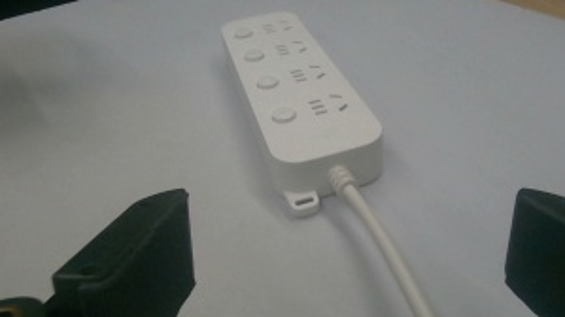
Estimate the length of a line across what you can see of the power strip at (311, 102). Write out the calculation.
Real span ≈ 6.8 cm
Edge pixels: (256, 124), (353, 87)
Apparent span = sqrt((353 - 256)^2 + (124 - 87)^2) = 104 px
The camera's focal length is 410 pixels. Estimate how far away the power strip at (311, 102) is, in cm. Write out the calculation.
Depth = focal length * real span / apparent span = 410 * 6.8 / 104 = 26.8 cm
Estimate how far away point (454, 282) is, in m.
0.199
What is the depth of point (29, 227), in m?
0.246
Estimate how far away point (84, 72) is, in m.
0.379
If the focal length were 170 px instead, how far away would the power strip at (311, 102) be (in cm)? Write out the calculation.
Depth = focal length * real span / apparent span = 170 * 6.8 / 104 = 11.1 cm
